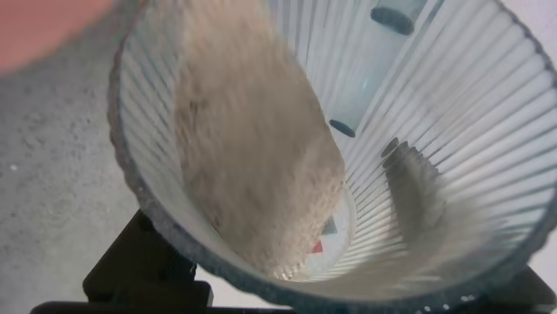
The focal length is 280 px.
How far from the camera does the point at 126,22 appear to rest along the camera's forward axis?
0.168 metres

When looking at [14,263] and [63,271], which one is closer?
[14,263]

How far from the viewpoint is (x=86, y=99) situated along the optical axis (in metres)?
0.177

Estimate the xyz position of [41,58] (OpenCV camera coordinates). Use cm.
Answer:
(-11.7, -5.0, 13.9)

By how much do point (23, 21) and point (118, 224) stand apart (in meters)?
0.247

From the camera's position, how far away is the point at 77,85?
16.6 centimetres

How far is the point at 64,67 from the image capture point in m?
0.152

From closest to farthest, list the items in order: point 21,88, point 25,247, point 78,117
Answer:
1. point 21,88
2. point 78,117
3. point 25,247

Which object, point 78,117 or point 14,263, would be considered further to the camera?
point 14,263

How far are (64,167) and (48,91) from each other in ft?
0.214

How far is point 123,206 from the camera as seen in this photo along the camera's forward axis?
0.302 metres

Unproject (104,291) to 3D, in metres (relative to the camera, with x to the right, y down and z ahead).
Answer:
(-0.039, 0.030, 0.064)

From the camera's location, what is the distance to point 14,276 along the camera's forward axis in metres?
0.219

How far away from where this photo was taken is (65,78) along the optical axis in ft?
0.513

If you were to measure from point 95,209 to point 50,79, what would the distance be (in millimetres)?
151

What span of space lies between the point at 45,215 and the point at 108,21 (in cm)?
15.1

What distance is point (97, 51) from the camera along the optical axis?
163 mm
